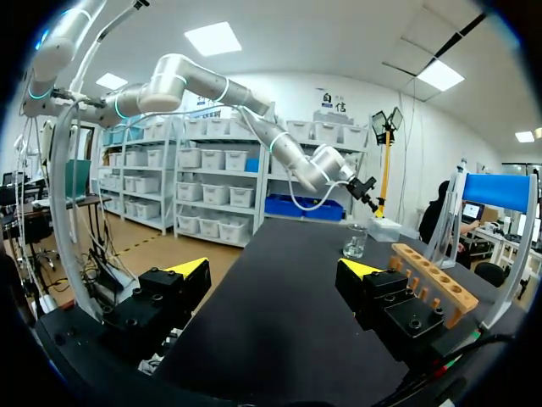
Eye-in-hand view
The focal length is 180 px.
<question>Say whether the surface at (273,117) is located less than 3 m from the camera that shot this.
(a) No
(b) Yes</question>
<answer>b</answer>
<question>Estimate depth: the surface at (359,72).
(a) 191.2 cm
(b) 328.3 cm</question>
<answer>a</answer>
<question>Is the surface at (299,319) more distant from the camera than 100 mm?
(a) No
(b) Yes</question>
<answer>b</answer>
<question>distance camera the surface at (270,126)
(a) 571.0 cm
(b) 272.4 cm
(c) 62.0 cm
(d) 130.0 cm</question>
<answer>c</answer>
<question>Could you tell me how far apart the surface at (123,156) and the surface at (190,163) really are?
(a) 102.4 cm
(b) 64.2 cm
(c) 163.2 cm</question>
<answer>c</answer>
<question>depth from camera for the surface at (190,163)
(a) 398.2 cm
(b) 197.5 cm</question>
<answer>b</answer>
